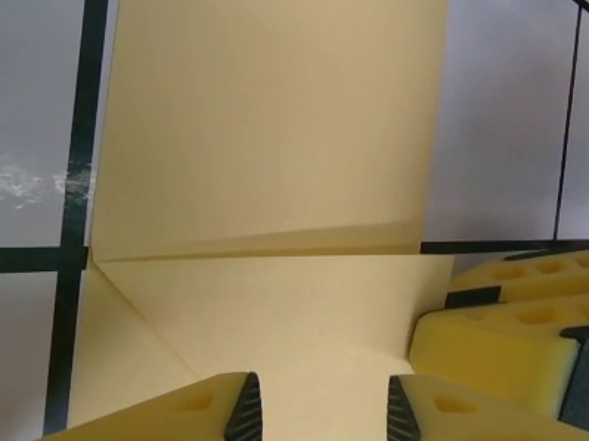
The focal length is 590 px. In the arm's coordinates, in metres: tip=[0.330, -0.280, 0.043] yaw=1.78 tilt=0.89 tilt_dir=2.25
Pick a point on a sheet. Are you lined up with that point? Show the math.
Sheet: pixel (276, 52)
Where the gripper would land, going straight down: (200, 348)
Offset right in the picture: about 0.021 m
Offset up in the picture: about 0.060 m
Picture right, in the arm's axes = (cos(yaw), sin(yaw)) = (cos(1.78), sin(1.78)) = (-0.208, 0.978)
Picture up, in the arm's axes = (-sin(yaw), cos(yaw)) = (-0.978, -0.208)
Move = offset right * picture right + offset up * picture up = 0.021 * (-0.208, 0.978) + 0.060 * (-0.978, -0.208) = (-0.063, 0.008) m
Goal = tip + move = (0.330, -0.280) + (-0.063, 0.008) = (0.267, -0.272) m
Distance to move = sqrt((-0.063)^2 + 0.008^2) = 0.064 m
Lined up (within 0.02 m)? 0.064 >= 0.02, so no
